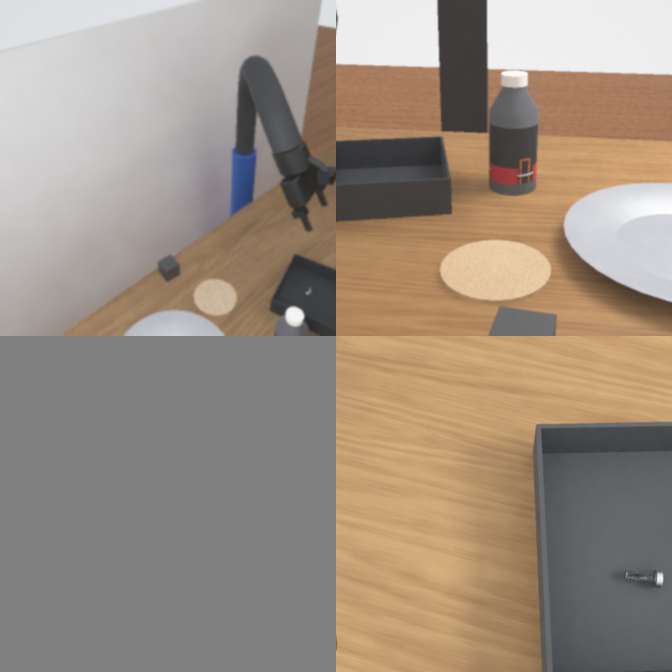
Tell me how far it is between the bolt seen at (x=646, y=577) and the tray seen at (x=639, y=526). Answer: 3.6 cm
Tell me how far it is between point (x=576, y=578) and point (x=542, y=398). Answer: 13.5 cm
Tell me how far it is between point (x=491, y=344) and point (x=528, y=640). Answer: 22.2 cm
Tell me how far it is between point (x=409, y=523) and point (x=486, y=610). Answer: 7.9 cm
How far back from the lens is the tray seen at (x=639, y=526)? Answer: 26.7 cm
